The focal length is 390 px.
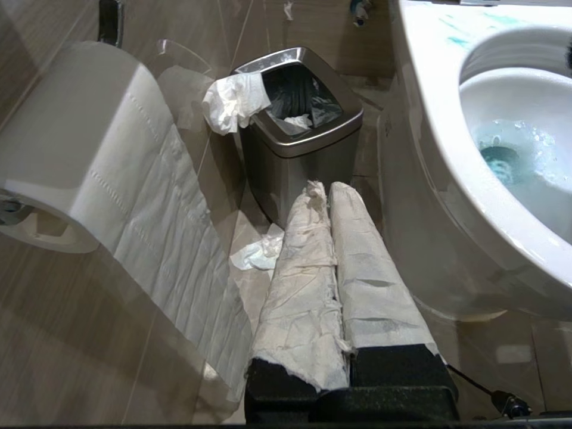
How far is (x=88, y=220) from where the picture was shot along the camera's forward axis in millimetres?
181

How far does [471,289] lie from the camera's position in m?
0.667

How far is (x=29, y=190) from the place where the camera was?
164 mm

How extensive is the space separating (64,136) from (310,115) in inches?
25.53

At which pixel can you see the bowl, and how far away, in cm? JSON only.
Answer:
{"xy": [444, 196], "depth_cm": 44.1}

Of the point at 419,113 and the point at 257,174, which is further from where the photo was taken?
the point at 257,174

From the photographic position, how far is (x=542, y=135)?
2.077 feet

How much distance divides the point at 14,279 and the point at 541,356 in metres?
0.862

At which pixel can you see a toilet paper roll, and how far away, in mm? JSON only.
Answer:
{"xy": [81, 148], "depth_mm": 185}

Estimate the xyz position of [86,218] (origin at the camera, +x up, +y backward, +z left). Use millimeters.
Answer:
(-2, -180, 93)

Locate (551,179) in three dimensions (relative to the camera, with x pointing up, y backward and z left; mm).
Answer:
(56, -603, -420)

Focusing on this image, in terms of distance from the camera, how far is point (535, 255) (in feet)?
1.184

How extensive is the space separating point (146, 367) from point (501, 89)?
662 mm

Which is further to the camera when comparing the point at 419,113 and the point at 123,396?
the point at 419,113

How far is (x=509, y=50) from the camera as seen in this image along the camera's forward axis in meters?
0.576

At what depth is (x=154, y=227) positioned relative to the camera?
25.0cm

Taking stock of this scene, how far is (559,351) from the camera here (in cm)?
74.0

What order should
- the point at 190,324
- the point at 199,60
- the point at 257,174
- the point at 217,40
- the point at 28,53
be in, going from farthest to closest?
the point at 257,174 > the point at 217,40 > the point at 199,60 > the point at 190,324 > the point at 28,53

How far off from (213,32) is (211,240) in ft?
1.373
